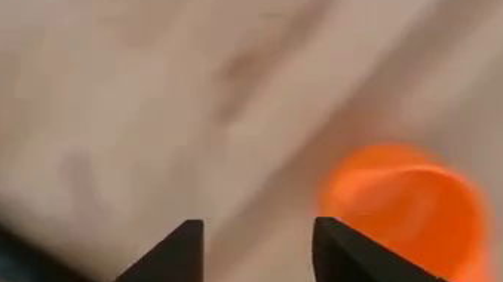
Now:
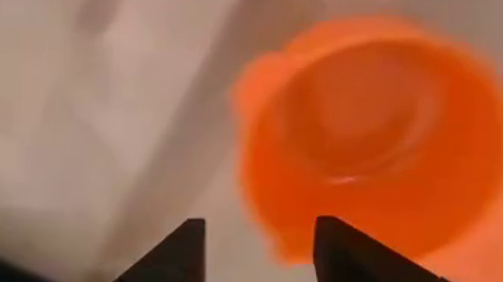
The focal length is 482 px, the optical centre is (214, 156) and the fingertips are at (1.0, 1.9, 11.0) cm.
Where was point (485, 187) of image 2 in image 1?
[463, 254]
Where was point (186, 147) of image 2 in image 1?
[262, 209]
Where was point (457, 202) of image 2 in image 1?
[443, 262]
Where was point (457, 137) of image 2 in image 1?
[446, 222]
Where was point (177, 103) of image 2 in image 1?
[263, 179]
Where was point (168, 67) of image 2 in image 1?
[264, 155]
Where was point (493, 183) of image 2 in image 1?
[468, 251]
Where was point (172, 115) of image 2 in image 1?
[258, 187]
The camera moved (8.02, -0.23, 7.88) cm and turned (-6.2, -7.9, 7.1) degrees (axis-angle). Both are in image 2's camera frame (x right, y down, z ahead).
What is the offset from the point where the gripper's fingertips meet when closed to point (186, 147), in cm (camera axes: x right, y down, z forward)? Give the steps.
Same point in image 1: (262, 209)
Lens distortion: small
Without the rotation = (262, 209) rotated by (6.2, 7.9, -7.1) degrees = (333, 147)
Disparity in x = 333 - 186 = 147 px
Pixels from centre = 333 - 214 = 119 px
Depth = (focal length * move right - pixels from centre * move ahead) / disparity = (482 * 8.02 - 119 * 7.88) / 147 = (3865.64 - 937.72) / 147 = 2927.92 / 147 = 19.9 cm
Right of the camera = (x - centre x) * depth / focal length = (186 - 214) * 19.9 / 482 = -1.2 cm
Down from the camera = (y - centre y) * depth / focal length = (147 - 156) * 19.9 / 482 = -0.4 cm
From the fingertips = (right, down, depth) - fingertips = (-1.2, -0.4, 19.9) - (1.0, 1.9, 11.0) = (-2.2, -2.3, 8.9) cm
If I closed now, would that point be between the fingertips? no
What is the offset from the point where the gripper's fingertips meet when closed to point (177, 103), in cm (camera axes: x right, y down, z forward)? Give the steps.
Same point in image 1: (263, 179)
Lens distortion: small
Without the rotation = (263, 179) rotated by (6.2, 7.9, -7.1) degrees = (331, 116)
Disparity in x = 331 - 177 = 154 px
Pixels from centre = 331 - 214 = 117 px
Depth = (focal length * move right - pixels from centre * move ahead) / disparity = (482 * 8.02 - 117 * 7.88) / 154 = (3865.64 - 921.96) / 154 = 2943.68 / 154 = 19.1 cm
Right of the camera = (x - centre x) * depth / focal length = (177 - 214) * 19.1 / 482 = -1.5 cm
Down from the camera = (y - centre y) * depth / focal length = (103 - 156) * 19.1 / 482 = -2.1 cm
From the fingertips = (right, down, depth) - fingertips = (-1.5, -2.1, 19.1) - (1.0, 1.9, 11.0) = (-2.5, -4.0, 8.1) cm
If I closed now, would that point be between the fingertips? no
